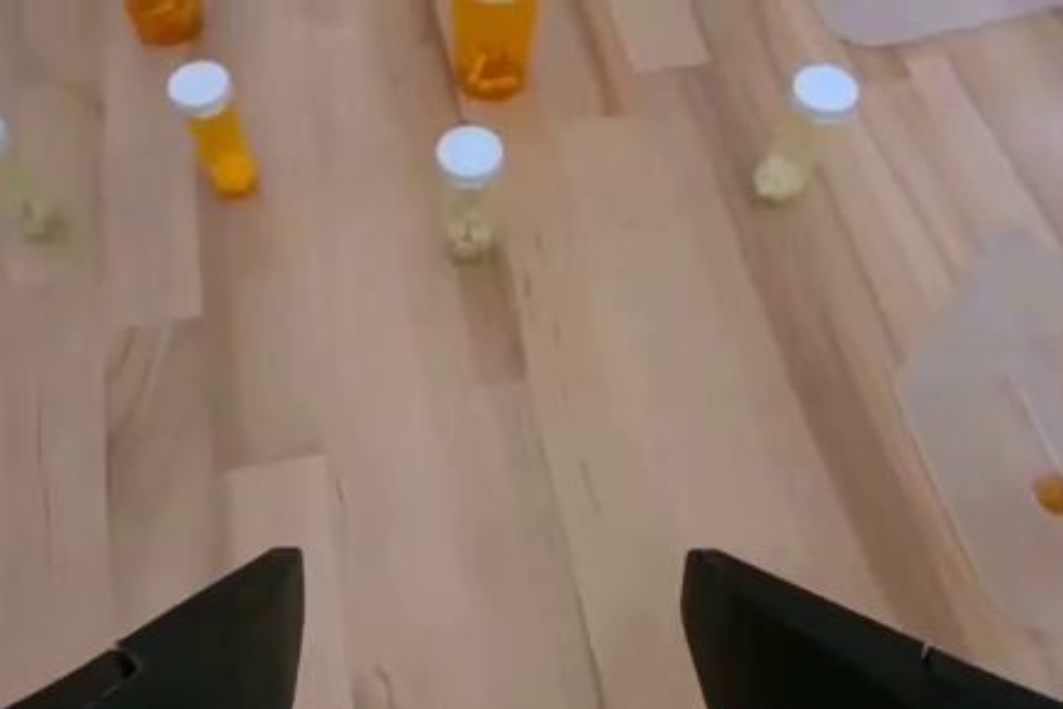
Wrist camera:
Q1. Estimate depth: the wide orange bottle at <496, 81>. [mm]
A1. The wide orange bottle at <496, 81> sits about 404 mm away.

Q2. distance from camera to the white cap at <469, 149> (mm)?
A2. Approximately 317 mm.

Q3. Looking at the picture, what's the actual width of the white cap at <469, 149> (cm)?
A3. Around 2.6 cm across.

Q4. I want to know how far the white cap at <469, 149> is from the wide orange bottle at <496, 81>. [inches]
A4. I get 4.4 in.

